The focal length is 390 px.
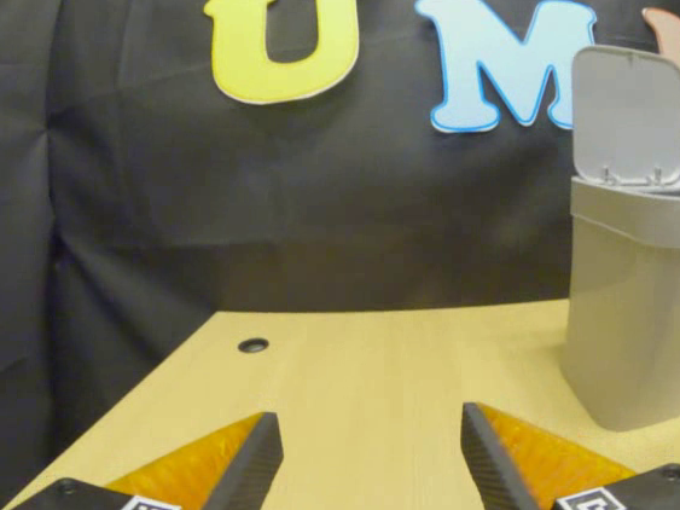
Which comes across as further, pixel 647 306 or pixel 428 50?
pixel 428 50

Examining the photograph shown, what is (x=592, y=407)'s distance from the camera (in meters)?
0.380

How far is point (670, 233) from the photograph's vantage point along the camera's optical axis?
0.270 meters

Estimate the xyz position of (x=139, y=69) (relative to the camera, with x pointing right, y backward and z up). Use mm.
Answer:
(-479, -722, 487)

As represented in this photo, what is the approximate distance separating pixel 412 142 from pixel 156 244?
62.5cm

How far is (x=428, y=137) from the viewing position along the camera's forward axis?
2.252 feet

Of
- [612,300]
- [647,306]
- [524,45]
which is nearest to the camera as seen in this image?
[647,306]

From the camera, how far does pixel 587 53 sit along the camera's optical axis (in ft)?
1.253

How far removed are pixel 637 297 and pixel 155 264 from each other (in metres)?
0.926

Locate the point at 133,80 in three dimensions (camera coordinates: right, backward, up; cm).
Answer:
(-49.5, -73.1, 46.0)

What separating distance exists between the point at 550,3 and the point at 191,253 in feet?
3.332

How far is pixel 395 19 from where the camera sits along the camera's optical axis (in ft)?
2.057

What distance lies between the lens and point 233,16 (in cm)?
65.9

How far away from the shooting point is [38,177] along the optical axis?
77.4 centimetres

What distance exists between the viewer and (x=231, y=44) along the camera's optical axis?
2.226ft

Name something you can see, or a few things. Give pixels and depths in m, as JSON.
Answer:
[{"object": "wooden table", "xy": [365, 367], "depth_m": 0.599}, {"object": "grey bin", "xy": [661, 319], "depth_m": 0.294}]

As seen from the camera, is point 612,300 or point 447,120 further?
point 447,120

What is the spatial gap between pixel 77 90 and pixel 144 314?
701mm
